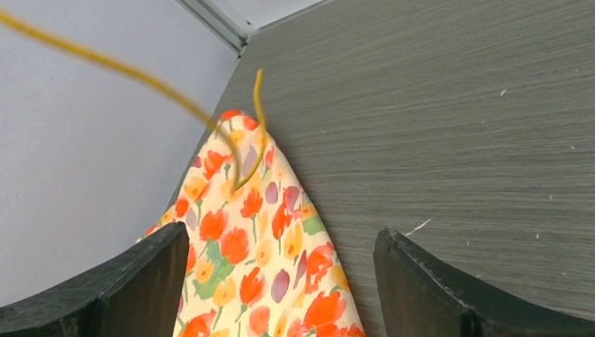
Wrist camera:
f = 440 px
Prompt: Could you check which is nearer to the camera, the surface at column 514, row 62 or the surface at column 88, row 228?
Response: Pretty sure it's the surface at column 514, row 62.

Prompt: I'd like the distance from the camera to the surface at column 438, row 29. Report lengths in metres.
Response: 0.430 m, roughly.

Prompt: How far is the surface at column 253, row 244 away from the surface at column 214, row 49? Report lengths in metres.
Response: Roughly 0.492 m.

